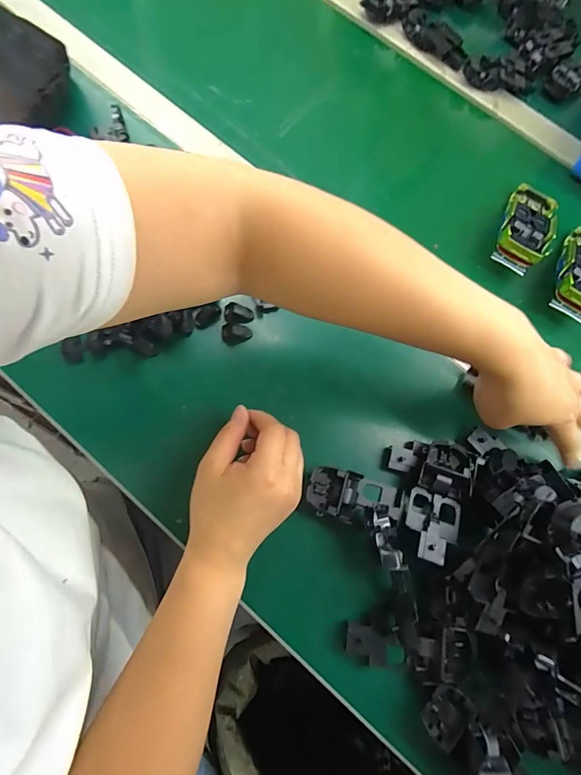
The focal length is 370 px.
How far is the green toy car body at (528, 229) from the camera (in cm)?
42.0
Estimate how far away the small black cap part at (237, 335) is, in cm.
35.7
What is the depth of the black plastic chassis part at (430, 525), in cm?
30.6
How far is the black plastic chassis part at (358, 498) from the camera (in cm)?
32.0
